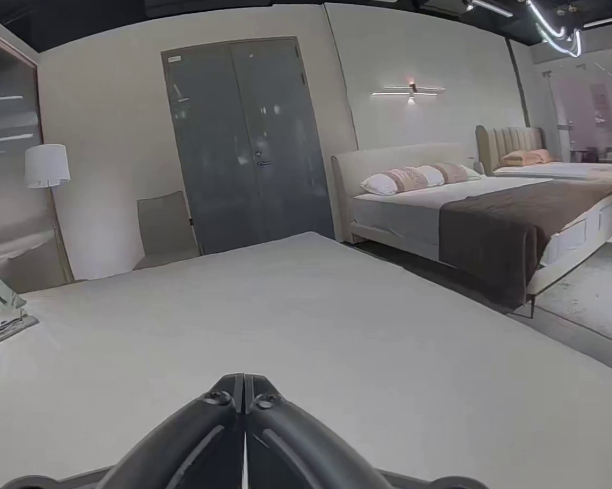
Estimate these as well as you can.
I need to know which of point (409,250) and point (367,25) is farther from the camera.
point (367,25)
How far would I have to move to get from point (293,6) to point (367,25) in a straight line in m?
0.91 m
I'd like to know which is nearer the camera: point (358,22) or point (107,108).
point (107,108)
